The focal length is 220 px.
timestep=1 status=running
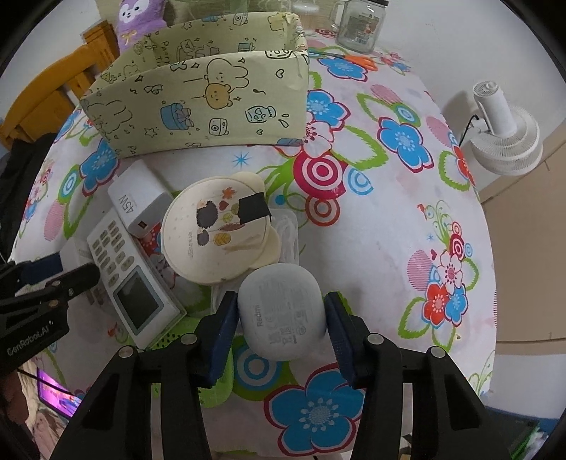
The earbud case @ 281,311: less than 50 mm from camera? no
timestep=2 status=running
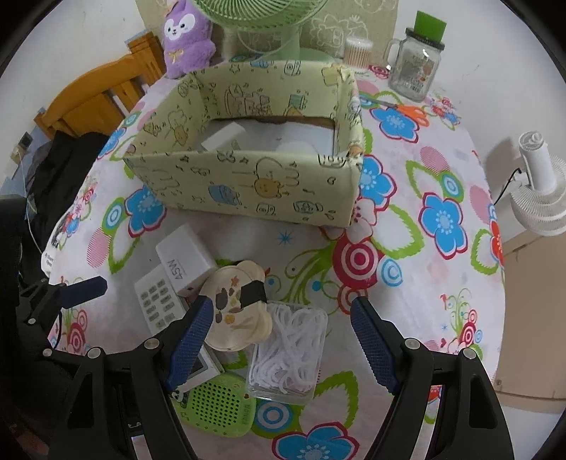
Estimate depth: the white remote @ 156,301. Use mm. Around 179 mm.
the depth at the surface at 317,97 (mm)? It's roughly 211 mm from the lens.
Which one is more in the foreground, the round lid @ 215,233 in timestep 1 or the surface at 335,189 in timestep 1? The round lid @ 215,233 in timestep 1.
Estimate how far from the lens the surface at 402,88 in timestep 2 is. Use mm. Looks like 279 mm.
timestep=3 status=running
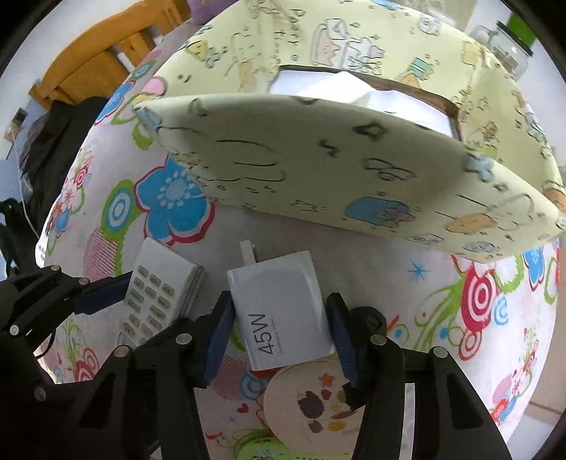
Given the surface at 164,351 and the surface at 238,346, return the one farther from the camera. The surface at 238,346, it's more distant.
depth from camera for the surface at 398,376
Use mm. About 53 mm from the camera.
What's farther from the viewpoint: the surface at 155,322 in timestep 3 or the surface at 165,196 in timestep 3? Farther: the surface at 165,196 in timestep 3
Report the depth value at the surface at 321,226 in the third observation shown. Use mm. The depth is 118 mm.
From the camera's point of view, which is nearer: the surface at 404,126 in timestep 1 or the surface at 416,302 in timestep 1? That would be the surface at 416,302 in timestep 1.
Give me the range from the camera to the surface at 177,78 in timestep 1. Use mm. Its depth is about 106 mm.
